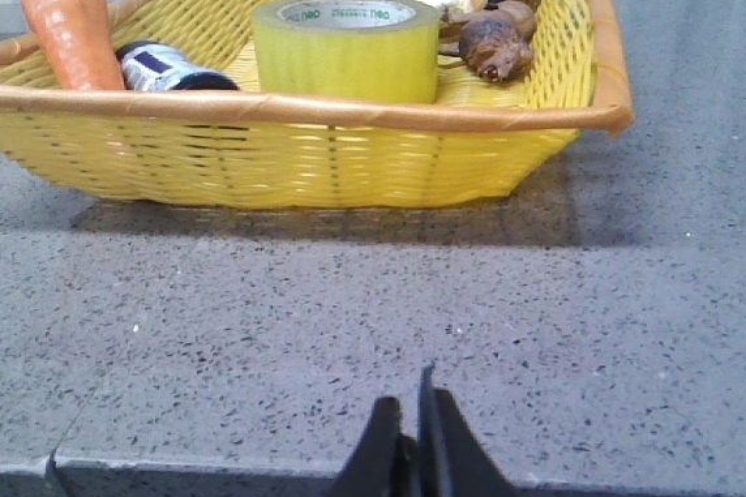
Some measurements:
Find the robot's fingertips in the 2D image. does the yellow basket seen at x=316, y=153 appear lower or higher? Higher.
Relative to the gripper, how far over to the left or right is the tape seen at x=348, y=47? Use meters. Left: 0.034 meters.
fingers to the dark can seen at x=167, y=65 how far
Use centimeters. About 25.9 centimeters.
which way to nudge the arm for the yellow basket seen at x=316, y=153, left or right Left.
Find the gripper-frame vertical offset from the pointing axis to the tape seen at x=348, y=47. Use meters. Up: 0.060 meters.
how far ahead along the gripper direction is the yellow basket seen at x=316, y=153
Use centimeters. About 15.3 centimeters.
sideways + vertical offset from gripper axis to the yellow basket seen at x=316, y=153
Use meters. Left: 0.038 meters, up: 0.025 meters.
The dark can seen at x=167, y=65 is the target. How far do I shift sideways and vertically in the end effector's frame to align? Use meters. Left: 0.117 meters, up: 0.053 meters.
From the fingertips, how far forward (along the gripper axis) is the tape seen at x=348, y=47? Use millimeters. About 263 millimeters.
